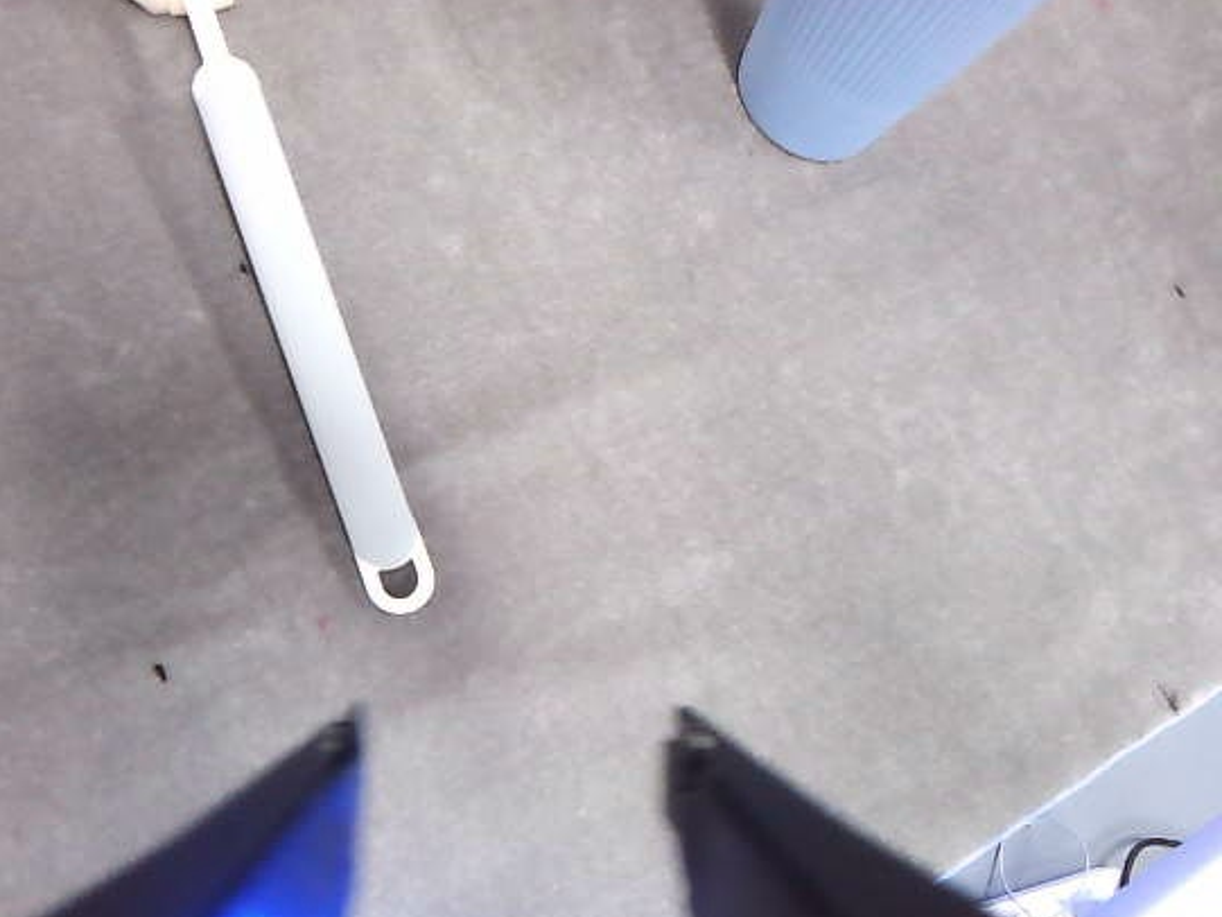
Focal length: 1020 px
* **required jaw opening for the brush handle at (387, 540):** 1.8 centimetres
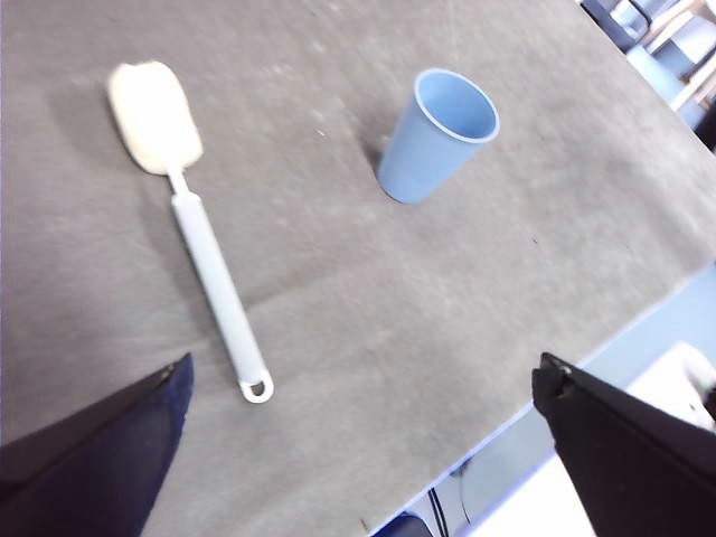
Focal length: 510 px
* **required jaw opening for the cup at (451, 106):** 6.8 centimetres
